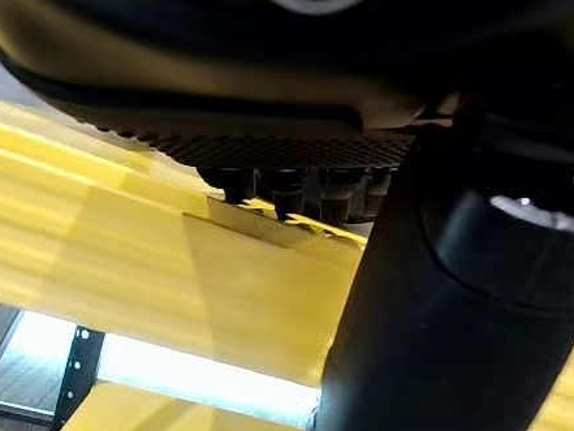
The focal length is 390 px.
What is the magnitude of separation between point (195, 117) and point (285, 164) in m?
0.023

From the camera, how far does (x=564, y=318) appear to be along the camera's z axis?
5.6 centimetres

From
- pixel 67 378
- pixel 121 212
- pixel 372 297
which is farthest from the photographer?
pixel 67 378

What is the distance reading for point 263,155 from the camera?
81 mm

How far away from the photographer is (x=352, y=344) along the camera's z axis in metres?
0.078

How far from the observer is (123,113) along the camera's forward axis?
0.219 ft

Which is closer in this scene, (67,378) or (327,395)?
(327,395)

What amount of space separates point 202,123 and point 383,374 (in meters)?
0.054

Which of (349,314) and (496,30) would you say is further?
(349,314)

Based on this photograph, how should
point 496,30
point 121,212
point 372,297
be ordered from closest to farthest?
point 496,30 < point 372,297 < point 121,212

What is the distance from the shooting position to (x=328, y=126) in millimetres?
66

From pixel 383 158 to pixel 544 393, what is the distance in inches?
1.95

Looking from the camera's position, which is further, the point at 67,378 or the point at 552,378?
the point at 67,378

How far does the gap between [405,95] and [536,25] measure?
0.018 metres

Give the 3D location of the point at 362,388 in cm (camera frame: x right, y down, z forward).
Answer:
(1.4, 3.3, 7.2)

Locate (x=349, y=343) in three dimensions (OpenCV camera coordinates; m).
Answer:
(0.013, 0.027, 0.079)

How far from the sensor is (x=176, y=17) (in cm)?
5.4

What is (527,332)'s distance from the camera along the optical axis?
56mm

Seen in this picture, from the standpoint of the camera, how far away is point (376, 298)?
71mm

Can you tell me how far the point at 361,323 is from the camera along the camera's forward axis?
0.075 meters

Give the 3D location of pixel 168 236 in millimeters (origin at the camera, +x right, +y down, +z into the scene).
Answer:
(-33, 6, 111)
